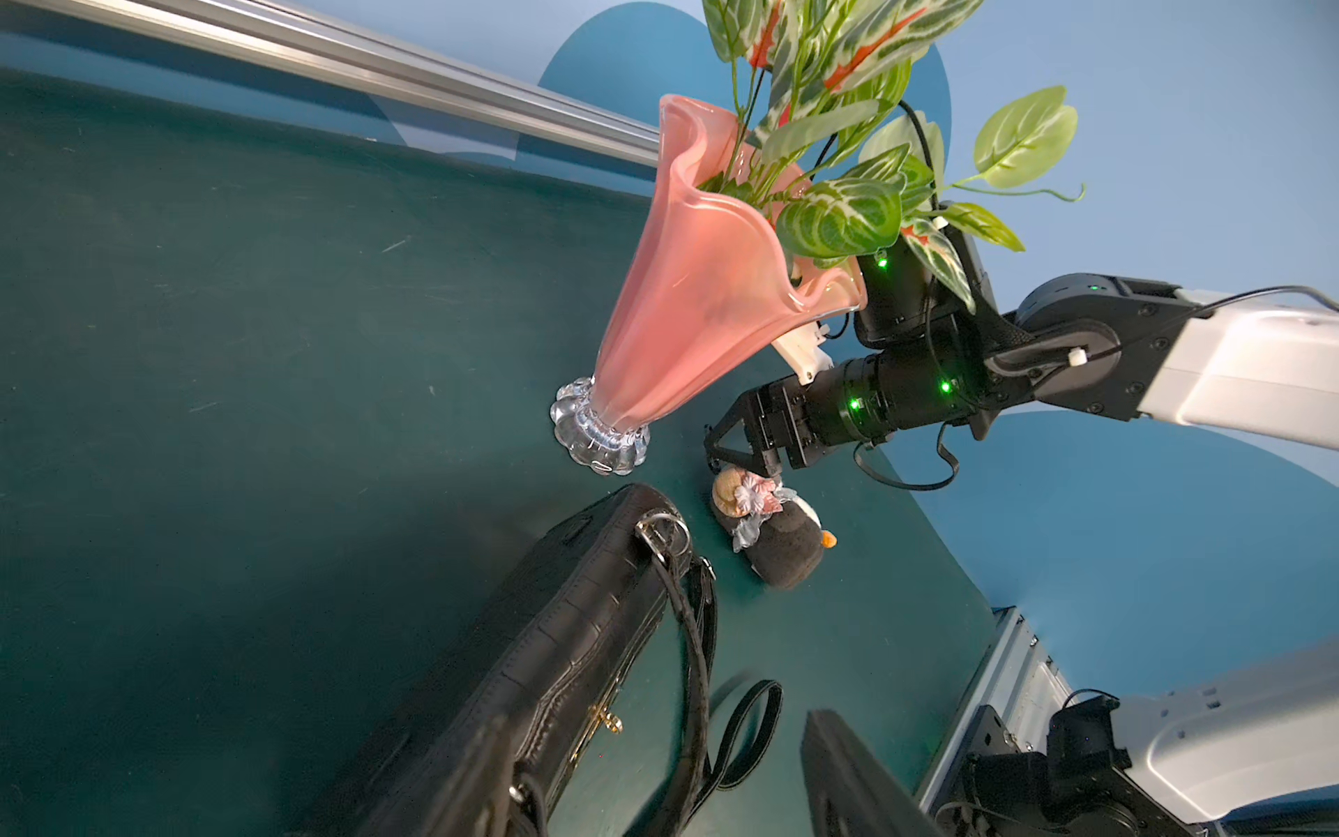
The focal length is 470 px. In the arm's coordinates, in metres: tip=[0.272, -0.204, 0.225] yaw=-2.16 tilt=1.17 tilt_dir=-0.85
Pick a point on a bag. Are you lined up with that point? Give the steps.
Bag: pixel (572, 637)
Going straight down, the gripper lands at: (526, 734)
Gap right in the image ≈ 0.013 m
Gap up in the image ≈ 0.031 m
Image right, in the arm's axes = (cos(yaw), sin(yaw)) = (cos(-2.16), sin(-2.16)) = (-0.556, -0.831)
Image up, in the arm's axes = (-sin(yaw), cos(yaw)) = (0.831, -0.556)
Move = gap right × image right + gap up × image up = 0.013 × (-0.556, -0.831) + 0.031 × (0.831, -0.556) = (0.019, -0.028) m
Goal = tip + move = (0.272, -0.204) + (0.019, -0.028) = (0.291, -0.232) m
Length of the move = √(0.019² + (-0.028)²) = 0.034 m
Lined up (within 0.02 m)? 0.034 ≥ 0.02, so no
